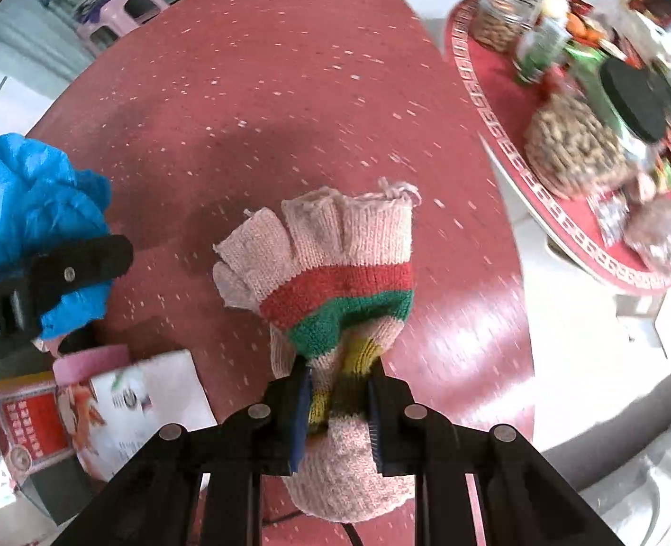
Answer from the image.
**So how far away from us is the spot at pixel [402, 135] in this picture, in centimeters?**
17.8

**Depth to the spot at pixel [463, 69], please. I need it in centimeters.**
35.1

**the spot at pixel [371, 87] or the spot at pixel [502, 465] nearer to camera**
spot at pixel [502, 465]

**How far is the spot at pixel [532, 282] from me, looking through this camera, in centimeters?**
39.4

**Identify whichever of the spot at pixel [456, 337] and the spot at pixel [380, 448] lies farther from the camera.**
spot at pixel [456, 337]

